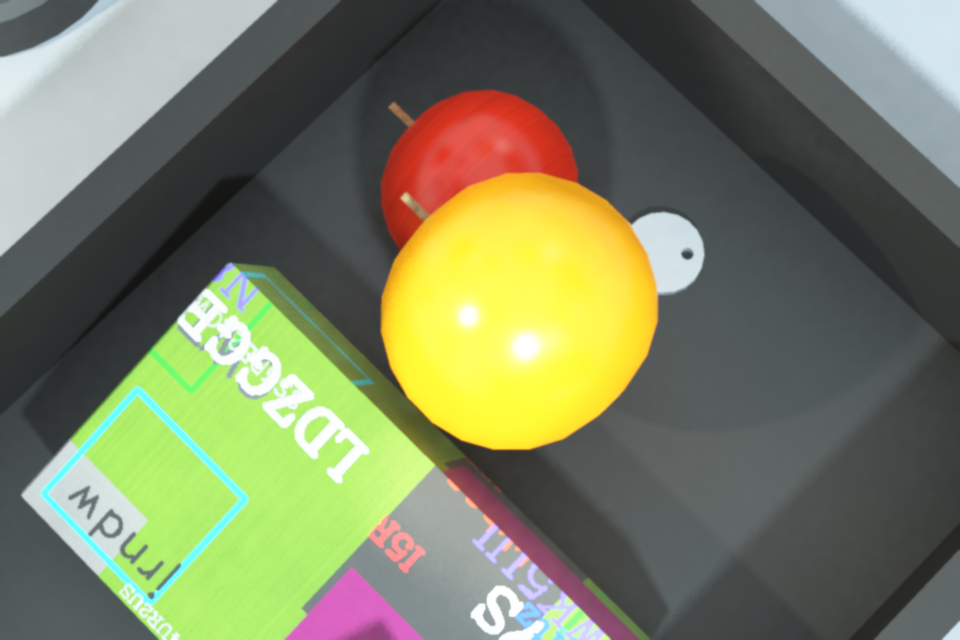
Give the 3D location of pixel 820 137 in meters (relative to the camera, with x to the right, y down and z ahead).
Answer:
(0.099, -0.053, 0.622)

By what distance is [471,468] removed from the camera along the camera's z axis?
627 mm

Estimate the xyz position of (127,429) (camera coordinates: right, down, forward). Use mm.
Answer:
(-101, 31, 614)

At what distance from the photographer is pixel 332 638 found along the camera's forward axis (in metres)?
0.601

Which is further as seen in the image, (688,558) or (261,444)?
(688,558)

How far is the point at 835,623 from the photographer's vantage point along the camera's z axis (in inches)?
25.63

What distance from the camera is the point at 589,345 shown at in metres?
0.560

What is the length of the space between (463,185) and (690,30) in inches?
3.33

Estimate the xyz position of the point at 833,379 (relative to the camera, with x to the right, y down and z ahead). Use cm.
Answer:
(11.0, 1.9, 66.8)

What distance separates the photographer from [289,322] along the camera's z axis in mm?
604

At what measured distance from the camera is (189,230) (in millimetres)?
672

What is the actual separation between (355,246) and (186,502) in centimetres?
11.0

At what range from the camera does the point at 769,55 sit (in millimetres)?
616

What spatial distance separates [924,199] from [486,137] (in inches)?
4.99

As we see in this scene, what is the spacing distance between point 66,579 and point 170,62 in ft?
0.558

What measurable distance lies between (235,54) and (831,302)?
203 mm

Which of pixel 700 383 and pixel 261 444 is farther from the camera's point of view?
pixel 700 383

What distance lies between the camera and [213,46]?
0.695 m

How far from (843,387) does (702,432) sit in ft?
0.153

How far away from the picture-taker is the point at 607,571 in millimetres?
654

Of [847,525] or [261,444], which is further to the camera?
[847,525]
